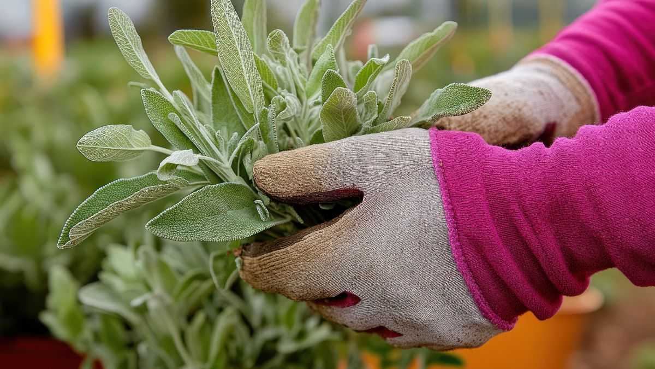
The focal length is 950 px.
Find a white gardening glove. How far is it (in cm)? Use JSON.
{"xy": [370, 242], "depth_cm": 51.7}
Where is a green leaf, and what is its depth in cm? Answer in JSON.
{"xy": [212, 216], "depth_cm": 50.5}
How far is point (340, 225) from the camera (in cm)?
51.9
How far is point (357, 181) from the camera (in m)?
0.517
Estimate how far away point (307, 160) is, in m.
0.514
